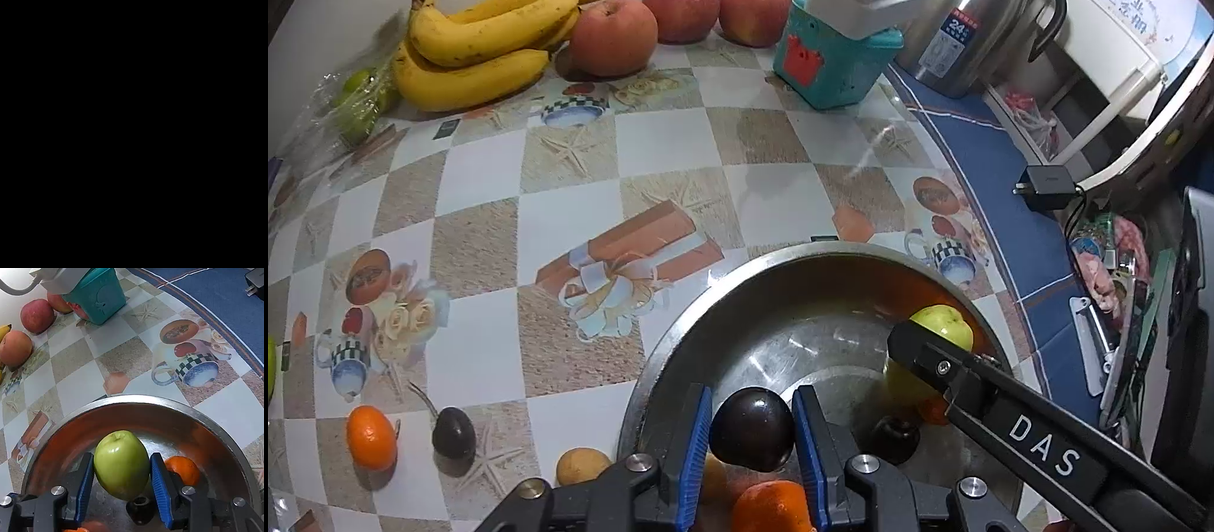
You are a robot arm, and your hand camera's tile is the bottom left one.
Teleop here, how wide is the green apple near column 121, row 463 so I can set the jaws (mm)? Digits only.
36
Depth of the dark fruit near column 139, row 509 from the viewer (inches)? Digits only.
5.1
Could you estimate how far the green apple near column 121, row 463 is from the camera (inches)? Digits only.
4.0
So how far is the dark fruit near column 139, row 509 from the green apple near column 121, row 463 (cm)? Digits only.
5.9
